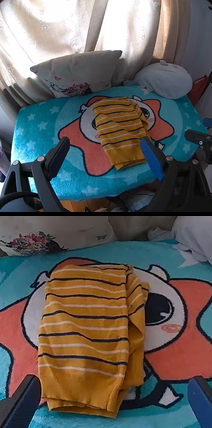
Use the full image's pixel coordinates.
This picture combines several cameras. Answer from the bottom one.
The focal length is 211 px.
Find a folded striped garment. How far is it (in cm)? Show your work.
Pixel: (86, 336)
Endpoints: (38, 333), (143, 343)
Span in the image = sqrt((143 - 38)^2 + (343 - 333)^2) = 105 px
Real span: about 19.3 cm
Depth = focal length * real span / span in the image = 211 * 19.3 / 105 = 38.8 cm
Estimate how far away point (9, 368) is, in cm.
39.0
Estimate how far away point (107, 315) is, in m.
0.367
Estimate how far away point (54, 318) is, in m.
0.370
